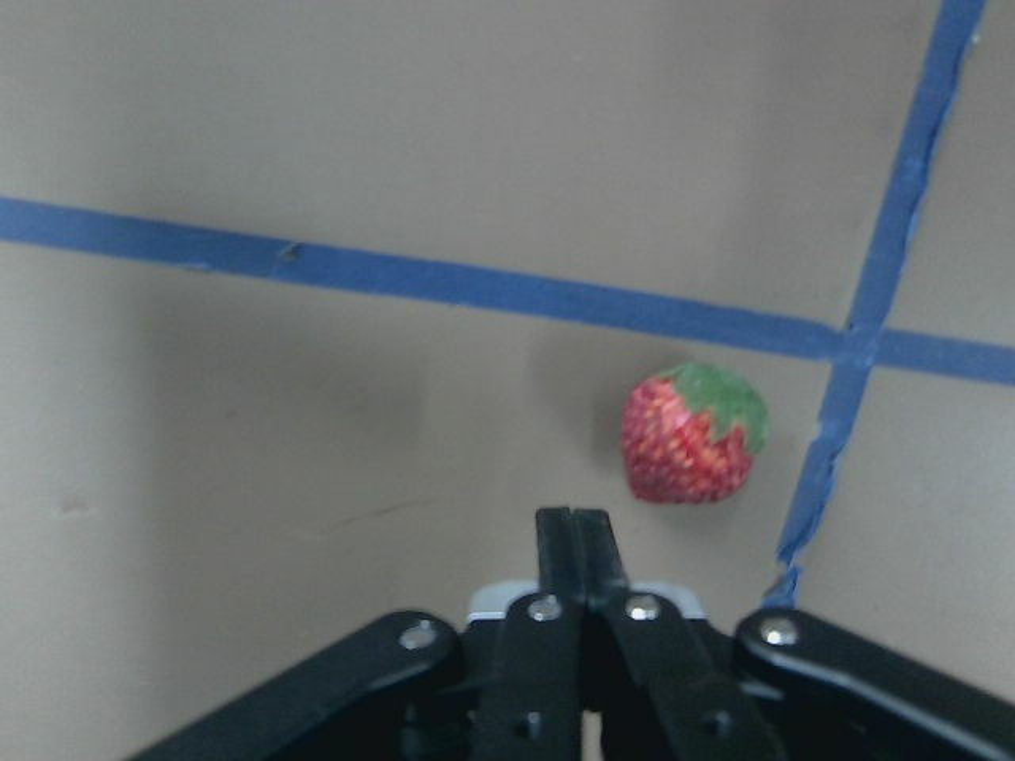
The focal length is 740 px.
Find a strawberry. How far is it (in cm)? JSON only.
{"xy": [695, 420], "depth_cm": 16.5}
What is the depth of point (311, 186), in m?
0.166
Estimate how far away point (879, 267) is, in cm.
17.8
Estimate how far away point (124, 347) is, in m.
0.175
